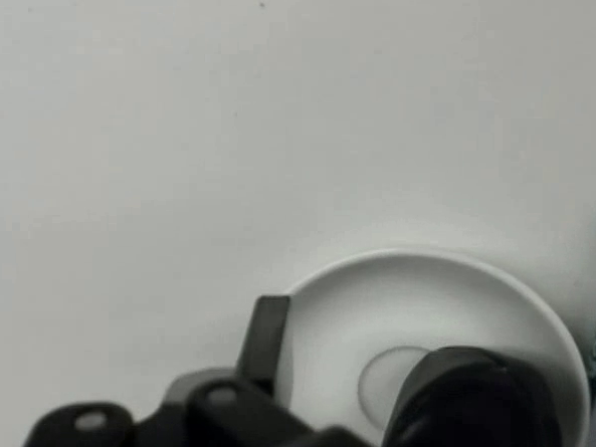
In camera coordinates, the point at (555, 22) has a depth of 21.9 centimeters.
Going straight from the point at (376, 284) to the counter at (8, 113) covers 13.9 centimeters.
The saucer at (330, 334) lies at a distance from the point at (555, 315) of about 7.6 centimeters.
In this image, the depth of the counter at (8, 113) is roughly 26.1 centimeters.
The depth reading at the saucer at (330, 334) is 25.6 centimeters.
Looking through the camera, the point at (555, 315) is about 22.8 centimeters away.
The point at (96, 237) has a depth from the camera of 27.0 centimeters.
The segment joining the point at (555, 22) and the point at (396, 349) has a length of 11.9 centimeters.
